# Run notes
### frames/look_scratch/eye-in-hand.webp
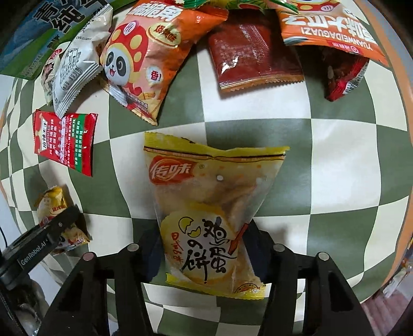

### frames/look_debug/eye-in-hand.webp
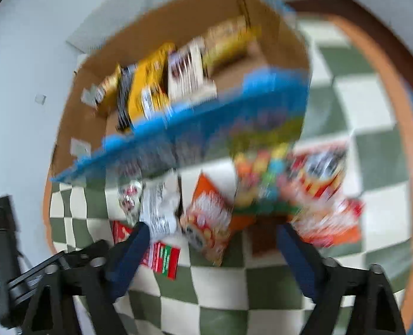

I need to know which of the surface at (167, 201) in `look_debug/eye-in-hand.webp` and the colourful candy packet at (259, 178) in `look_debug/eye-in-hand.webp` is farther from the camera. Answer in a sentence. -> Between the surface at (167, 201) in `look_debug/eye-in-hand.webp` and the colourful candy packet at (259, 178) in `look_debug/eye-in-hand.webp`, the more distant from the lens is the surface at (167, 201) in `look_debug/eye-in-hand.webp`.
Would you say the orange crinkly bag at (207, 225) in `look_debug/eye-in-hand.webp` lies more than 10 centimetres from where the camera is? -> yes
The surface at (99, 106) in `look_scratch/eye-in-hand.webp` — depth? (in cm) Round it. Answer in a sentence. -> Along the camera's viewing axis, the surface at (99, 106) in `look_scratch/eye-in-hand.webp` is 10 centimetres out.
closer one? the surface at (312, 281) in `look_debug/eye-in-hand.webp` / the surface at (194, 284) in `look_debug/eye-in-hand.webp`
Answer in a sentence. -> In the depth comparison of the surface at (312, 281) in `look_debug/eye-in-hand.webp` and the surface at (194, 284) in `look_debug/eye-in-hand.webp`, the closer one is the surface at (312, 281) in `look_debug/eye-in-hand.webp`.
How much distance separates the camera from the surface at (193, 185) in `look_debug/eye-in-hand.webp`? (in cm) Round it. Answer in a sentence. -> The camera is separated from the surface at (193, 185) in `look_debug/eye-in-hand.webp` by 24 centimetres.
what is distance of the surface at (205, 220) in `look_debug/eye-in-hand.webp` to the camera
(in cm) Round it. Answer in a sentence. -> The surface at (205, 220) in `look_debug/eye-in-hand.webp` has a depth from the camera of 20 centimetres.
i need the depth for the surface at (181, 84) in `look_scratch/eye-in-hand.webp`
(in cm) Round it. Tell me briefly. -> The depth of the surface at (181, 84) in `look_scratch/eye-in-hand.webp` is 9 centimetres.
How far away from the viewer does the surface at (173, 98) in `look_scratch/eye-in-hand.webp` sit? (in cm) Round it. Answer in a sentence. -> The z-distance from the camera to the surface at (173, 98) in `look_scratch/eye-in-hand.webp` is 9 centimetres.
